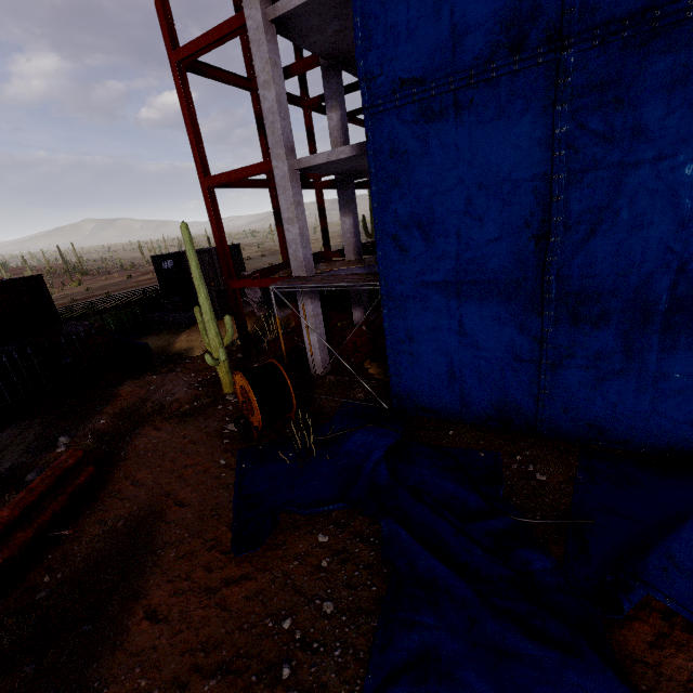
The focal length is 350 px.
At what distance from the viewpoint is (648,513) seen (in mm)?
6277

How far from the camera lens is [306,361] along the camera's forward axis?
15609mm

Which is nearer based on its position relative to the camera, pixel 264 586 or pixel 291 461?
pixel 264 586

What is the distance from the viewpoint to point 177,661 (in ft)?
16.8

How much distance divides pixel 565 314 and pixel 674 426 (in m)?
3.17

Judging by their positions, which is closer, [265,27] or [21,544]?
[21,544]

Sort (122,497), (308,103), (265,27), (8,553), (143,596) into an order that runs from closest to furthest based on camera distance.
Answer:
(143,596), (8,553), (122,497), (265,27), (308,103)

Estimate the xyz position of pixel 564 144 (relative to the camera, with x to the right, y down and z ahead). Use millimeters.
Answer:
(4076, -3772, 6473)

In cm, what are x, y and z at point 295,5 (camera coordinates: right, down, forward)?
(-145, -962, 979)

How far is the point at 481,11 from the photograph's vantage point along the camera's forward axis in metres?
6.37

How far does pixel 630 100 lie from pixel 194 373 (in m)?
16.8

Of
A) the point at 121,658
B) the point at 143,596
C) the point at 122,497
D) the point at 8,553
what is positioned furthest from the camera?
the point at 122,497

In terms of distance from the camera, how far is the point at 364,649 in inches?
194

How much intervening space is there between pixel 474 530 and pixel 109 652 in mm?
6251

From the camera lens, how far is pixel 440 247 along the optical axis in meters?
8.23

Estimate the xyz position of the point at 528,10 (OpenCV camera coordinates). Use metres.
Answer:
(3.19, -5.88, 6.06)

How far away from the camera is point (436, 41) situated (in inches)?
270

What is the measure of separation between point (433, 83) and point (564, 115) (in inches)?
103

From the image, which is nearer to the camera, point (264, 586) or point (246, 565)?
point (264, 586)

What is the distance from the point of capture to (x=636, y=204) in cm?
629

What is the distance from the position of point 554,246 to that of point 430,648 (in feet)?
24.1

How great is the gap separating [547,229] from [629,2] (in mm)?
3451

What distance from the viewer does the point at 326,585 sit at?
588cm
